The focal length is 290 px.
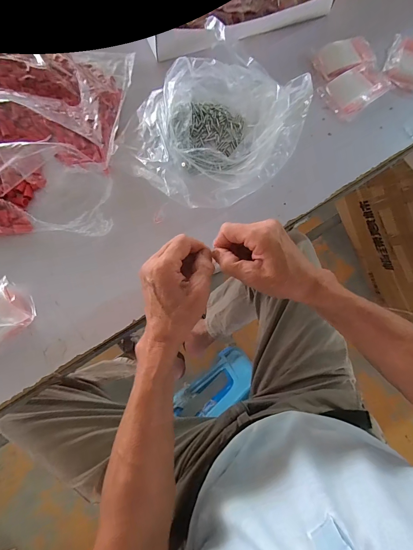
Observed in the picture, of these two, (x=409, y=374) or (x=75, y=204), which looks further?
(x=75, y=204)

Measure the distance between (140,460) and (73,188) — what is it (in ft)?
1.208

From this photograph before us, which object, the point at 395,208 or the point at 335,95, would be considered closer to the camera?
the point at 335,95

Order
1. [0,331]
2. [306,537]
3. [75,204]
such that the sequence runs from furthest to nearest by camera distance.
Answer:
[75,204], [0,331], [306,537]

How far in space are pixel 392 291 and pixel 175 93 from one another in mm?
1011

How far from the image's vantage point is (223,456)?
1.230 ft

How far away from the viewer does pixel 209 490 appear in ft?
1.134

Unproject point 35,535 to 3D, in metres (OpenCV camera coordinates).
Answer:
(-0.584, 0.888, 0.997)

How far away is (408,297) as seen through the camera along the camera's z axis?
3.280ft

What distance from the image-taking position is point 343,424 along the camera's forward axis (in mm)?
396

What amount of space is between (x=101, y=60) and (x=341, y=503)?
67.4cm

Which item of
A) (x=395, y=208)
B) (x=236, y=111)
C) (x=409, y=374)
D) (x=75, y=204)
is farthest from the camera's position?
(x=395, y=208)

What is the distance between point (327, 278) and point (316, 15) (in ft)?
1.727

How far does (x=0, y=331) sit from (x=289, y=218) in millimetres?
421

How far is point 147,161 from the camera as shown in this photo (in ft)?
1.394

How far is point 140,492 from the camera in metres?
0.291

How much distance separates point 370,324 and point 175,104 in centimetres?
37.3

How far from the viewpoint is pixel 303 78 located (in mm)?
419

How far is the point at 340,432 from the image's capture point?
0.368 m

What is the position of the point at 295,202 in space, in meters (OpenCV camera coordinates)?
(0.137, -0.111, 0.450)

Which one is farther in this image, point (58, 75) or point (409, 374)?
point (58, 75)

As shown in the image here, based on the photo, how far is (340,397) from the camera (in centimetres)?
46.8

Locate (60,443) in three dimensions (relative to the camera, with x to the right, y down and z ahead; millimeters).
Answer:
(-235, 272, 472)
